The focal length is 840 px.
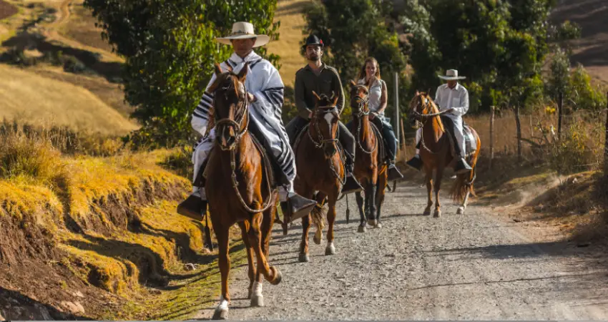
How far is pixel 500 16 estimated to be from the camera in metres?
40.8

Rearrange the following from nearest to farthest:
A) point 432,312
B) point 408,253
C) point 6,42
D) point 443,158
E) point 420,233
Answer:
point 432,312 → point 408,253 → point 420,233 → point 443,158 → point 6,42

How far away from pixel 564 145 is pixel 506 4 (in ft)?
80.0

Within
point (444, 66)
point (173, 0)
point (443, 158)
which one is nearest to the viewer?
point (443, 158)

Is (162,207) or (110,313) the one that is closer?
(110,313)

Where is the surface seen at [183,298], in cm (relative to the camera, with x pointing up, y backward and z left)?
(-160, -977, 140)

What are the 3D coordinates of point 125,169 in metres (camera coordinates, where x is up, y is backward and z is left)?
(-0.16, -14.61, 3.10)

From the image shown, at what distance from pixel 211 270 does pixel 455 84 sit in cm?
820

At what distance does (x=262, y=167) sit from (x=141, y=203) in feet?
16.5

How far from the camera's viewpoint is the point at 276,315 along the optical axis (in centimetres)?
827

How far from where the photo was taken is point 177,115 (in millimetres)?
21625

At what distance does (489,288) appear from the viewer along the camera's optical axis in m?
9.16

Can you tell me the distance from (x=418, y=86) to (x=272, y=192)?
3565 centimetres

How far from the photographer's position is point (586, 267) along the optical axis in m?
10.4

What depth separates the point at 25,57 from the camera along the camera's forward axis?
64.6 m

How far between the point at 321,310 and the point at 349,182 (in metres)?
5.10

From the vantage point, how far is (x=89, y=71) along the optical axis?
69.1 metres

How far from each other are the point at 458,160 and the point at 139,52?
13.3m

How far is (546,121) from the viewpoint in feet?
74.1

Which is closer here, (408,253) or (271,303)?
(271,303)

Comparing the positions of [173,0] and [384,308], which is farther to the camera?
[173,0]

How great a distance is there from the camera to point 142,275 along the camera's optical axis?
36.2 feet

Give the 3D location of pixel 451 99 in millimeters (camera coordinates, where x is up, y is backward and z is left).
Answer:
(1320, -17969, -3152)
